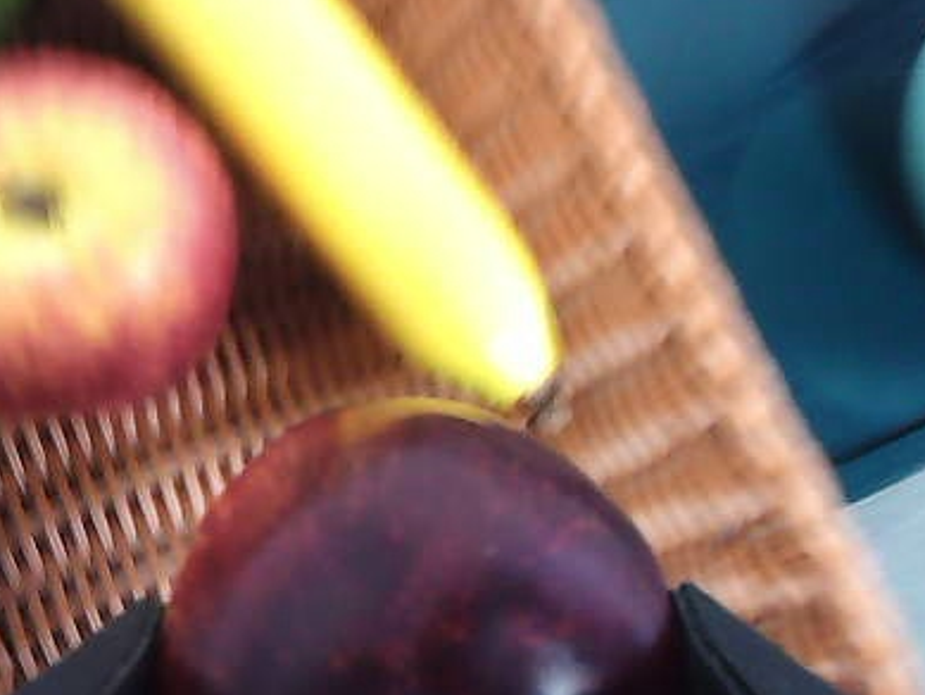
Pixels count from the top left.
How far are the tips of the gripper jaws from the dark maroon plum located at x=417, y=670 (centimetres)? Number only.
3.1
whats the distance to the dark tray located at x=771, y=22 from the gripper fingers
Use centimetres. Number only.
23.8
